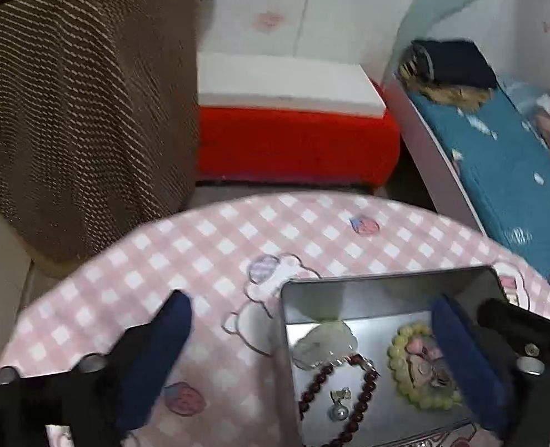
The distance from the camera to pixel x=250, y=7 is 1.00 m.
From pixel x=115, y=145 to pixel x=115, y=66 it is 0.13 m.
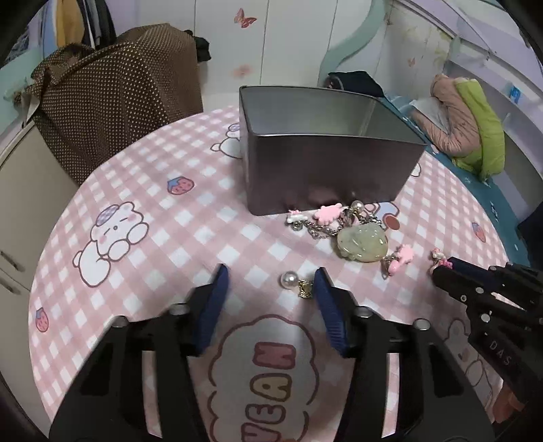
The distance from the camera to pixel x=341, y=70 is 1.04 m.
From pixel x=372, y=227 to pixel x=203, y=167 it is 0.16 m.
